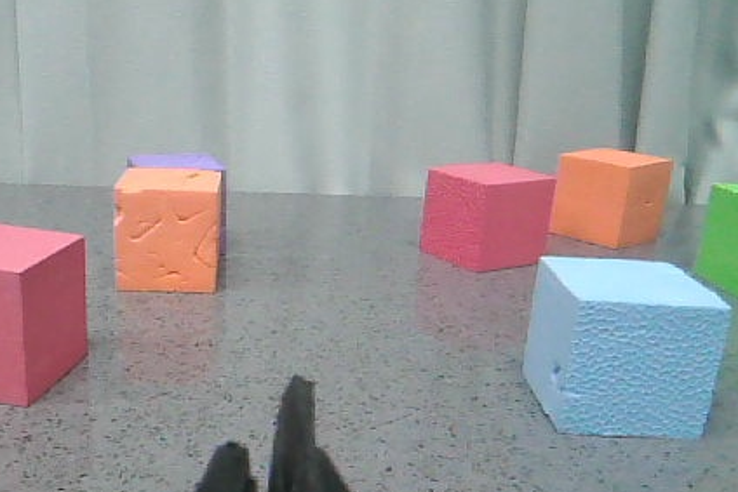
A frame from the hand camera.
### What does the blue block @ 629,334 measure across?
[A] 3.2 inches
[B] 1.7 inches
A

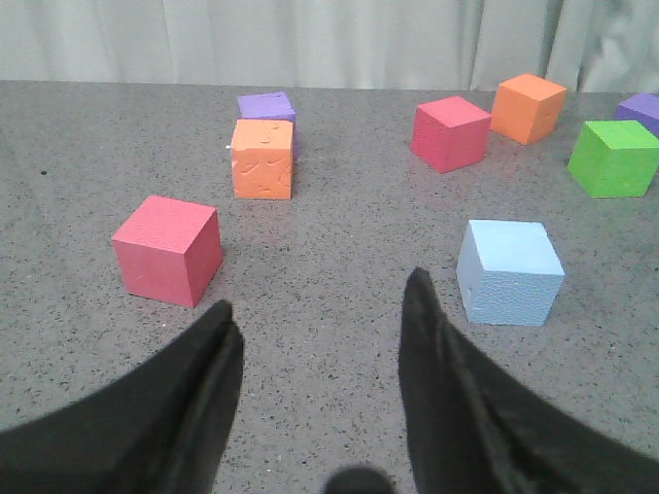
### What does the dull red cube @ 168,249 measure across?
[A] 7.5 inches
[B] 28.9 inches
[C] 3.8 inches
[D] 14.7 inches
C

